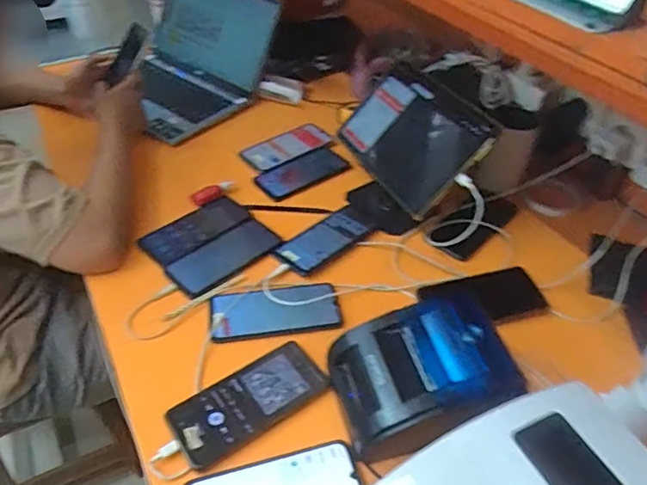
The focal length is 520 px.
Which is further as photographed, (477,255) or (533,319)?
(477,255)

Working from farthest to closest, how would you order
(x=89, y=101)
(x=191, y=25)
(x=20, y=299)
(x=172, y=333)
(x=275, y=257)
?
(x=191, y=25), (x=89, y=101), (x=20, y=299), (x=275, y=257), (x=172, y=333)

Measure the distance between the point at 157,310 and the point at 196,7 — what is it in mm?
733

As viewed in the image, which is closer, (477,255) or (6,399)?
(477,255)

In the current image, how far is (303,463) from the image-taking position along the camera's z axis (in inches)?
20.46

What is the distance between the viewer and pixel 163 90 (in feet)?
3.768

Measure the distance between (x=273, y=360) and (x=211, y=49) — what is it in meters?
0.792

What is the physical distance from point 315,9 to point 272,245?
845mm

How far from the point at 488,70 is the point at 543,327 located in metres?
0.446

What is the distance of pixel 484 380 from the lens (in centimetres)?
50.3

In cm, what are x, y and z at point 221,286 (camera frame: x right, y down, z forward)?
(-13.6, 5.9, 69.1)

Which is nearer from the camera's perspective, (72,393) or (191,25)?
(72,393)

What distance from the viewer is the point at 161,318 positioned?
0.656 m

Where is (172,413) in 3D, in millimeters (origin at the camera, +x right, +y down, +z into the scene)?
(-158, 179, 543)

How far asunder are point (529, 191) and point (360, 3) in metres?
0.750

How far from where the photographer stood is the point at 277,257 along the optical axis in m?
0.736

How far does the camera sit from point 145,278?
2.281 feet

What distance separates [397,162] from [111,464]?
94.9cm

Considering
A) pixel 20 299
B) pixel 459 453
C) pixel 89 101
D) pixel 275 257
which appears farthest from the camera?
pixel 89 101

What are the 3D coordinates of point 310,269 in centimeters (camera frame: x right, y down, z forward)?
(-1.9, 3.8, 72.1)

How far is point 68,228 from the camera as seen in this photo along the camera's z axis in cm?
65.8

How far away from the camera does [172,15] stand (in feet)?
3.746

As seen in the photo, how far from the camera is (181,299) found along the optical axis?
2.232ft
